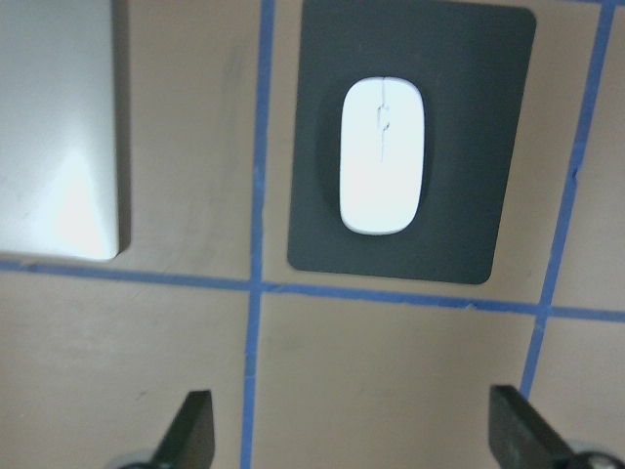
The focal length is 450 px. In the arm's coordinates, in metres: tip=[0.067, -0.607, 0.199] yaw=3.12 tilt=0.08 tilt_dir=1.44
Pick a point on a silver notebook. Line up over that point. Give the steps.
Silver notebook: pixel (57, 80)
Going straight down, the gripper lands at: (331, 258)
Gap right in the image ≈ -0.193 m
Gap up in the image ≈ 0.140 m
Image right, in the arm's axes = (cos(yaw), sin(yaw)) = (cos(3.12), sin(3.12)) = (-1.000, 0.022)
Image up, in the arm's axes = (-sin(yaw), cos(yaw)) = (-0.022, -1.000)
Move = gap right · image right + gap up · image up = -0.193 · (-1.000, 0.022) + 0.140 · (-0.022, -1.000) = (0.190, -0.144) m
New position = tip + move = (0.067, -0.607) + (0.190, -0.144) = (0.257, -0.751) m
Length of the move = √(0.190² + (-0.144)²) = 0.238 m
Lined up to begin with (within 0.02 m)? 0.238 ≥ 0.02, so no
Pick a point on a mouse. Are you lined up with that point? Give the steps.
Mouse: pixel (383, 119)
Going straight down, the gripper lands at: (331, 258)
Gap right in the image ≈ 0.037 m
Gap up in the image ≈ 0.105 m
Image right, in the arm's axes = (cos(yaw), sin(yaw)) = (cos(3.12), sin(3.12)) = (-1.000, 0.022)
Image up, in the arm's axes = (-sin(yaw), cos(yaw)) = (-0.022, -1.000)
Move = gap right · image right + gap up · image up = 0.037 · (-1.000, 0.022) + 0.105 · (-0.022, -1.000) = (-0.039, -0.104) m
New position = tip + move = (0.067, -0.607) + (-0.039, -0.104) = (0.028, -0.711) m
Length of the move = √((-0.039)² + (-0.104)²) = 0.111 m
Lined up (within 0.02 m)? 0.111 ≥ 0.02, so no
